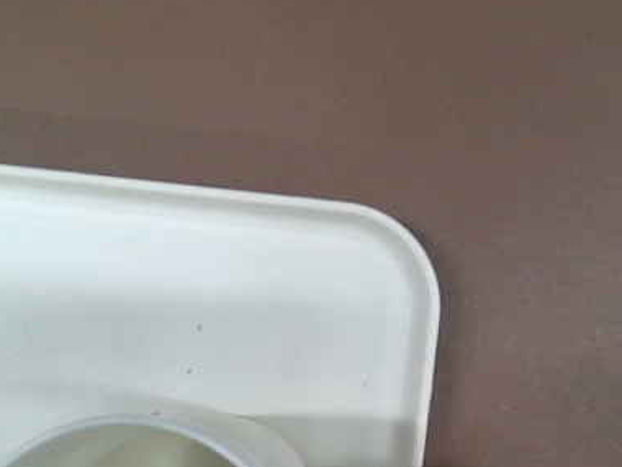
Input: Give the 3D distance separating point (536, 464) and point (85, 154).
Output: 18.6 cm
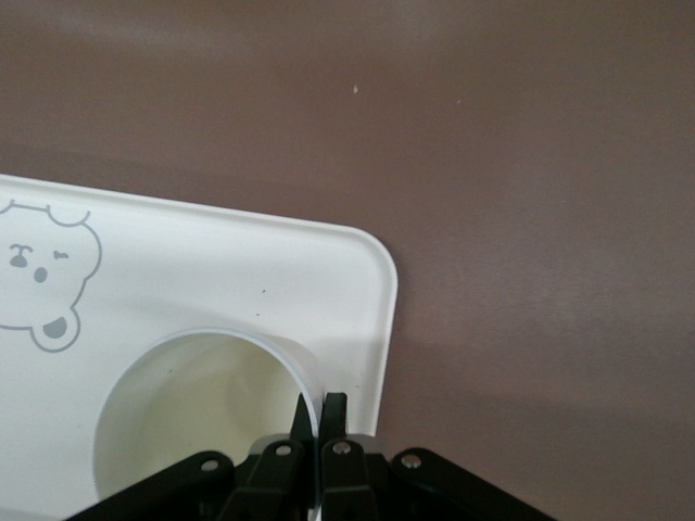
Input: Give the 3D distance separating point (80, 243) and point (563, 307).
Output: 29.9 cm
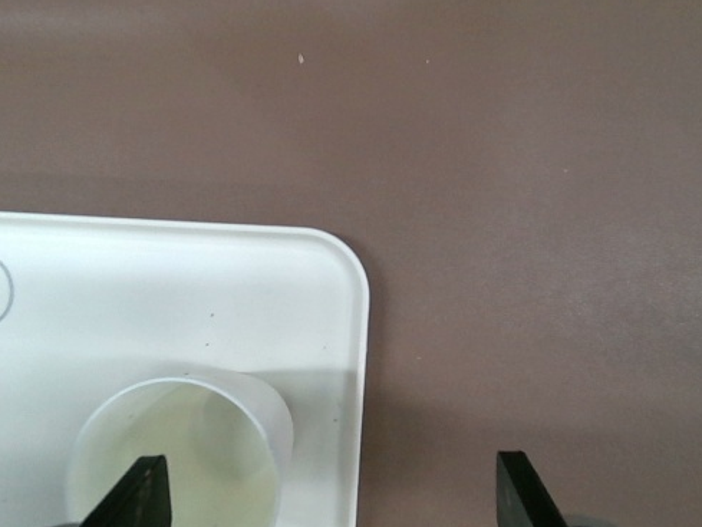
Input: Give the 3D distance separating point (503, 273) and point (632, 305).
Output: 6.4 cm
